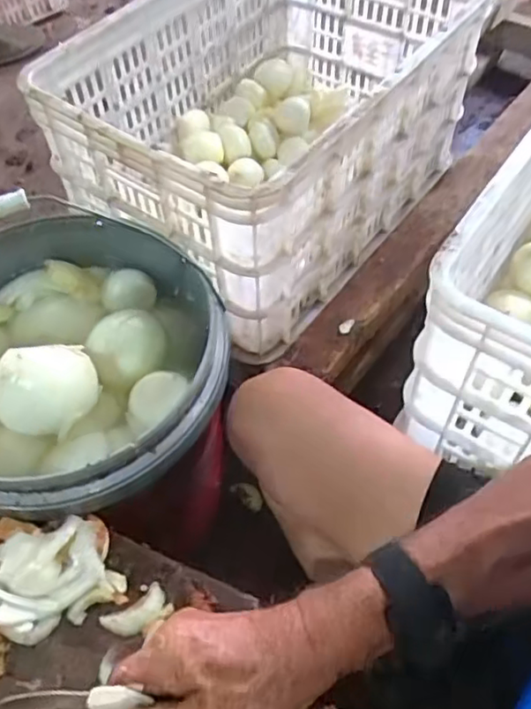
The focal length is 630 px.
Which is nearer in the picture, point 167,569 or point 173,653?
point 173,653

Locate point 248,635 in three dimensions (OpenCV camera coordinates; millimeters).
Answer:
(-10, 152, 349)

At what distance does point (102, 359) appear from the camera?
24.07 inches

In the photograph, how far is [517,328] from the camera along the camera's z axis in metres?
0.46

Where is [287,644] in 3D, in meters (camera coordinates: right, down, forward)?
(0.012, 0.154, 0.342)

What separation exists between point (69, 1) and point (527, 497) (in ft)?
4.78

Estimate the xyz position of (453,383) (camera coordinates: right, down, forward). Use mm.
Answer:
(163, 25, 550)

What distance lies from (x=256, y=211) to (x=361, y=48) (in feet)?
1.59

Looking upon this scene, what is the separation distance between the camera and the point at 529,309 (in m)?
0.72

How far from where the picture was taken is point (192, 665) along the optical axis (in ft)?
1.10

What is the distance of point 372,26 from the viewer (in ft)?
2.92

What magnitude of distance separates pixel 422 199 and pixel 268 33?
334 millimetres

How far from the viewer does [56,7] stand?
4.474ft

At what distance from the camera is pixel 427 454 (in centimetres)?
51.7

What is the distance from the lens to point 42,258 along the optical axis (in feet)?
2.19

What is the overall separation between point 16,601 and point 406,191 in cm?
68.2

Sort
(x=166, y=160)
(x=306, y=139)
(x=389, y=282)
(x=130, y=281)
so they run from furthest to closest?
(x=306, y=139), (x=389, y=282), (x=130, y=281), (x=166, y=160)

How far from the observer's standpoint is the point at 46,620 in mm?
481

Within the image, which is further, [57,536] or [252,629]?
[57,536]

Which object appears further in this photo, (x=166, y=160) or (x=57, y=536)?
(x=166, y=160)

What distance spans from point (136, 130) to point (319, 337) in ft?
1.21

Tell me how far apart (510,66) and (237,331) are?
1.05m

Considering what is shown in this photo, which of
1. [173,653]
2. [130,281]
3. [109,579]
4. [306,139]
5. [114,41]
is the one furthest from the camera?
[306,139]
